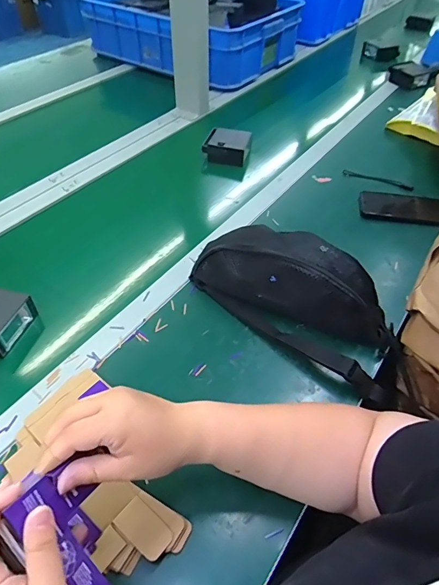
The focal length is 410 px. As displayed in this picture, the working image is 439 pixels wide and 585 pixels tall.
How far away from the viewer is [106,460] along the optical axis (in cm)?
32.2

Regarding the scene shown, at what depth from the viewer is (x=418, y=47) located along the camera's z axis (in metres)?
1.66

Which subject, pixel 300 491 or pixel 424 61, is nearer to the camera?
pixel 300 491

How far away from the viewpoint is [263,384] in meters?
0.51

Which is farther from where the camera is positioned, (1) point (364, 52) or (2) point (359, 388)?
(1) point (364, 52)

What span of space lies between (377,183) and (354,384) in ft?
1.55

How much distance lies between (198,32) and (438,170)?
0.61 m

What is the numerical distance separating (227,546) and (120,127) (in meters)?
1.30

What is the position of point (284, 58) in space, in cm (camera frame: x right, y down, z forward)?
(19.8, -71.6, 124.9)

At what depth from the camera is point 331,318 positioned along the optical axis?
547 millimetres

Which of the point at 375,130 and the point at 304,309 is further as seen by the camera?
the point at 375,130

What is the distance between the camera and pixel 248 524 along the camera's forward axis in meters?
0.41

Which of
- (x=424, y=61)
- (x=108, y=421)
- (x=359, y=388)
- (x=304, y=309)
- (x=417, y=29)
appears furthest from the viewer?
(x=417, y=29)

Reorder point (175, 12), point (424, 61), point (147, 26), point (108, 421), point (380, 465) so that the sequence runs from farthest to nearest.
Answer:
1. point (424, 61)
2. point (147, 26)
3. point (175, 12)
4. point (380, 465)
5. point (108, 421)

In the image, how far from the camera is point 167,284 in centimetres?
62.7

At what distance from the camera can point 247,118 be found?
1340 mm

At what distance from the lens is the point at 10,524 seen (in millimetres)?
281

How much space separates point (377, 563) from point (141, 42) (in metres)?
1.34

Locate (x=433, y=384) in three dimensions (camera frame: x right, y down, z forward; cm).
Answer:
(27.0, 11.6, 51.6)

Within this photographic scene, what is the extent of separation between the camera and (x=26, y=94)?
4.071 feet

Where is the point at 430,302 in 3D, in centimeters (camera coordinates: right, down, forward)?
(24.7, 1.2, 47.7)

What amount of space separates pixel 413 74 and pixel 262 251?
96.5 cm

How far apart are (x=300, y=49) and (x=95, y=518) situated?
142.2cm
